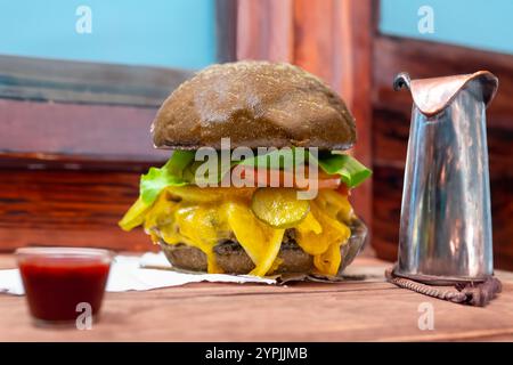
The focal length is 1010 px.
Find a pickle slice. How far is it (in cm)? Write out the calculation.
Pixel: (279, 207)
Endpoints: (251, 201), (307, 213)
Size in pixels = √((307 - 251)² + (213 - 201)²) = 57 px
True size ≈ 3.0 cm
Distance = focal length × true size / size in pixels = 1010 × 3.0 / 57 = 53.2 cm
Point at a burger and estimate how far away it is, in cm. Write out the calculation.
Pixel: (263, 169)
Endpoints: (149, 169), (368, 176)
Size in pixels = √((368 - 149)² + (176 - 169)²) = 219 px
True size ≈ 11.9 cm
Distance = focal length × true size / size in pixels = 1010 × 11.9 / 219 = 54.9 cm
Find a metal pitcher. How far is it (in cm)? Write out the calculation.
Pixel: (447, 180)
Endpoints: (442, 283), (449, 78)
Size in pixels = √((449 - 442)² + (283 - 78)²) = 205 px
True size ≈ 11.0 cm
Distance = focal length × true size / size in pixels = 1010 × 11.0 / 205 = 54.2 cm
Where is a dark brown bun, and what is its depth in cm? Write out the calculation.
Pixel: (254, 110)
Endpoints: (161, 110), (352, 116)
Size in pixels = √((352 - 161)² + (116 - 110)²) = 191 px
True size ≈ 10.5 cm
Distance = focal length × true size / size in pixels = 1010 × 10.5 / 191 = 55.5 cm
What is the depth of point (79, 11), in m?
0.700
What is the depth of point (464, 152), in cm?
54.1
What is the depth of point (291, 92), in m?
0.555
